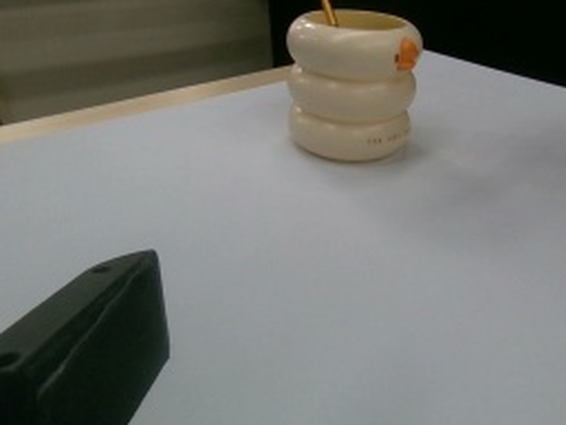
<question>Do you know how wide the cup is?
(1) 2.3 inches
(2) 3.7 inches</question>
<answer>(2)</answer>
